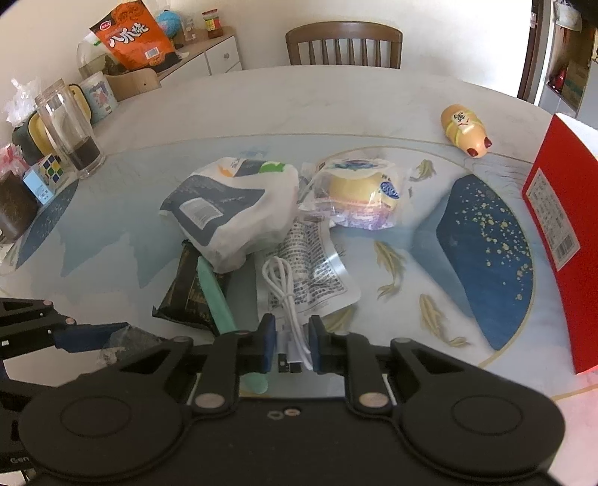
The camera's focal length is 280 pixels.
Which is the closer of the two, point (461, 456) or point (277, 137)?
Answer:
point (461, 456)
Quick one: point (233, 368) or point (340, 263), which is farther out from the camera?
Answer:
point (340, 263)
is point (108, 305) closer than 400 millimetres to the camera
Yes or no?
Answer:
yes
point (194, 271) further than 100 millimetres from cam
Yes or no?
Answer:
yes
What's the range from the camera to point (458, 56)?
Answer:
around 789 millimetres
